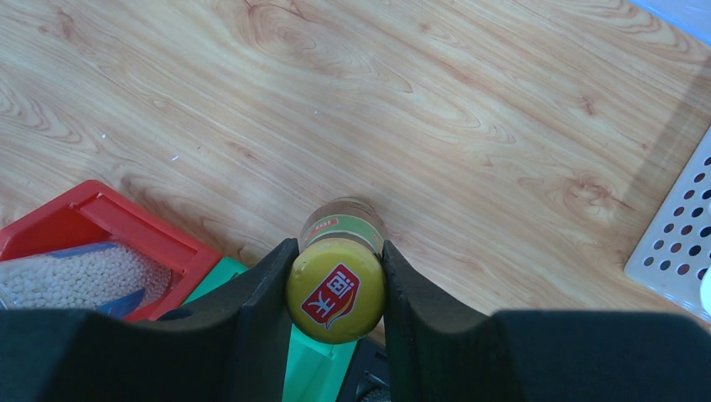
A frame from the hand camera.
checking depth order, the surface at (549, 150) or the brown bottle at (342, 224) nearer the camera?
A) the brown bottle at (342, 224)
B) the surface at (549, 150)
A
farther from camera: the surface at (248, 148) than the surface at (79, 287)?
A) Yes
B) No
A
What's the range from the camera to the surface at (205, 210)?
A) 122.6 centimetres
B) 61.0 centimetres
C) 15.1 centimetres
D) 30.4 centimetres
D
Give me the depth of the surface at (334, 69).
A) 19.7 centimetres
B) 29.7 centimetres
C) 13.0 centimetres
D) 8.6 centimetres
B
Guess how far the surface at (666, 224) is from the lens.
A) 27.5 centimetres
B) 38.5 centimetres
A
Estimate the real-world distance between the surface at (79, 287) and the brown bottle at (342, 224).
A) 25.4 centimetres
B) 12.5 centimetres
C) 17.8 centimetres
C
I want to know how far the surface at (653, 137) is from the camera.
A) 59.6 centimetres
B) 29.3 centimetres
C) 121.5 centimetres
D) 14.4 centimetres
B
